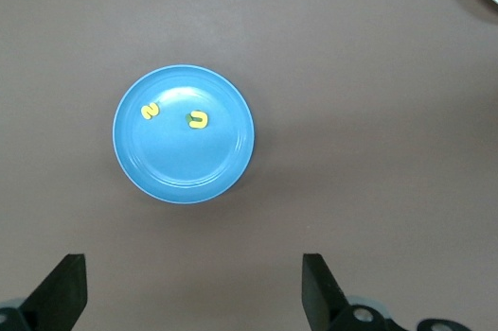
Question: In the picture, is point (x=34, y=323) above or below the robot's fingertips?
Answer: below

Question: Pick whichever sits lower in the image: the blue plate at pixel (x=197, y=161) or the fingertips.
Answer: the fingertips

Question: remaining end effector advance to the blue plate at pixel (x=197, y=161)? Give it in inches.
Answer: 14.7

